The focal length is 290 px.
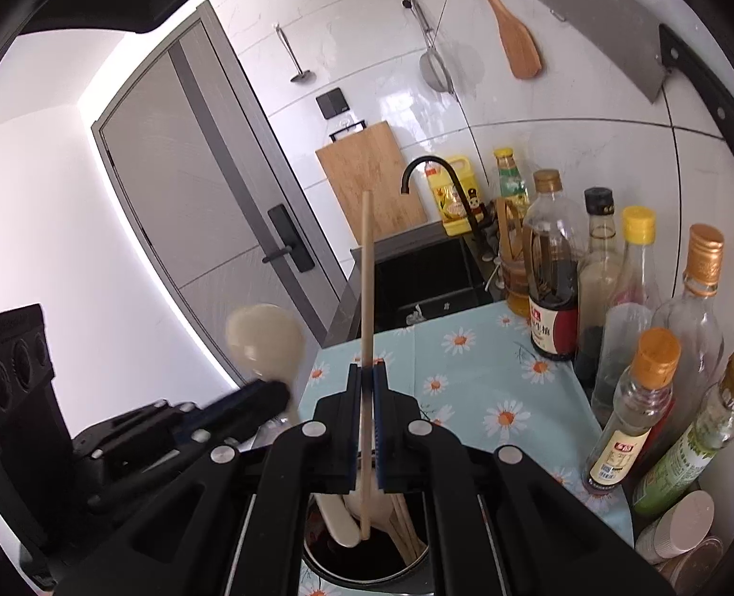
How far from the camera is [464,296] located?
36.53 inches

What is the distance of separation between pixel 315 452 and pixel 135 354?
1.465m

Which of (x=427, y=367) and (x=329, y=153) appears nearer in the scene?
(x=427, y=367)

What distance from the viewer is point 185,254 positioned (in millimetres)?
1156

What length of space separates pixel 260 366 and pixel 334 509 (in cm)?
9.4

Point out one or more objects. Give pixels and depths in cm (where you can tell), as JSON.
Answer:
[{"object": "wooden chopstick", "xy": [366, 271]}, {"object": "daisy-print cloth", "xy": [482, 380], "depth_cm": 39.3}, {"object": "black sink", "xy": [425, 280], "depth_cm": 96.3}]

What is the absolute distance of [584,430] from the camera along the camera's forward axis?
0.807 feet

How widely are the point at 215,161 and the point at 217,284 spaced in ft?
1.839

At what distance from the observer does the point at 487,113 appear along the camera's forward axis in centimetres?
53.9

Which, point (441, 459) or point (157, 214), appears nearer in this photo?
point (441, 459)

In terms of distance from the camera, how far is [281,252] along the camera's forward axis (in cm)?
106.7

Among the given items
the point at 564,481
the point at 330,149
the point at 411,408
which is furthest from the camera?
the point at 330,149

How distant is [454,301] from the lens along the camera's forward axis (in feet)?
3.052

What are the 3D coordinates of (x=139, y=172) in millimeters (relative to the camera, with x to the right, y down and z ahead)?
(-1051, -584, 950)

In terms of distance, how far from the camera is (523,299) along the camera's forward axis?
44.5cm

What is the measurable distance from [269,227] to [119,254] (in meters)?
0.856

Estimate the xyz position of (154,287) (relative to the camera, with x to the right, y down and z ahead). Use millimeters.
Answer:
(-1105, -56, 1228)

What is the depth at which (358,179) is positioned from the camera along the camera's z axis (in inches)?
34.96
